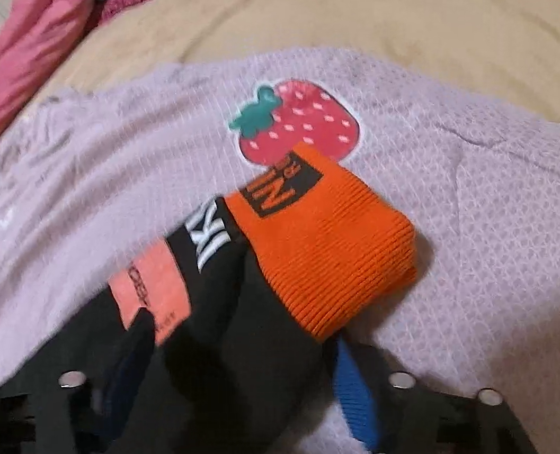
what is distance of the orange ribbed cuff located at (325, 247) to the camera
Estimated at 4.3 inches.
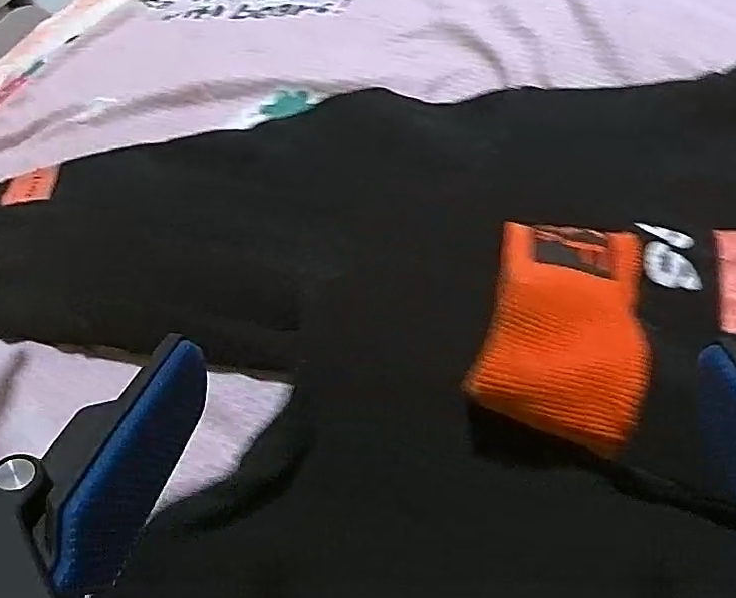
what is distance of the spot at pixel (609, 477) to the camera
Estimated at 6.8 inches.
